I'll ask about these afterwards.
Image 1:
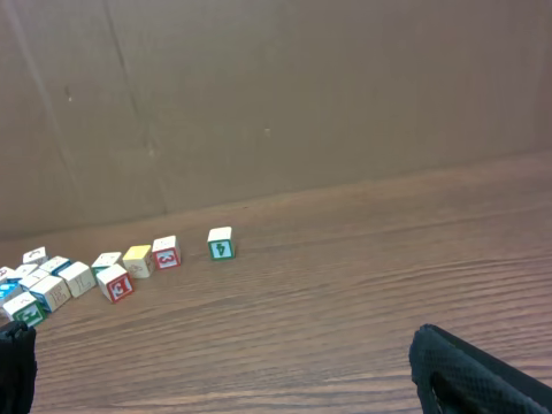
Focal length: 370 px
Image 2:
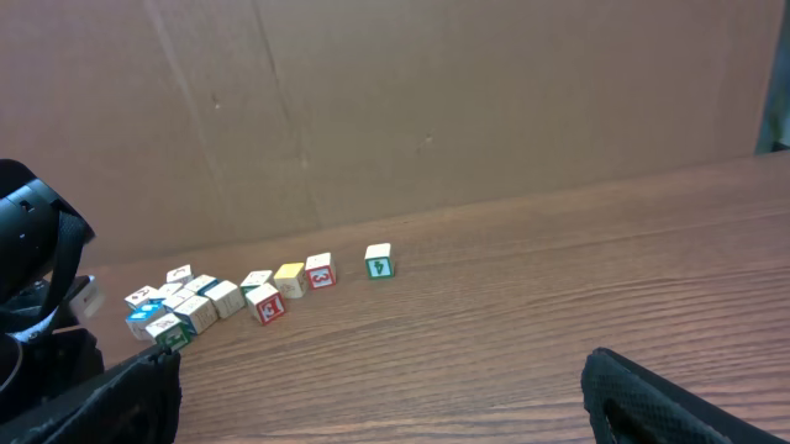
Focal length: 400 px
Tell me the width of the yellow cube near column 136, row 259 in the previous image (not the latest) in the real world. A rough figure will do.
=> Approximately 0.04 m.
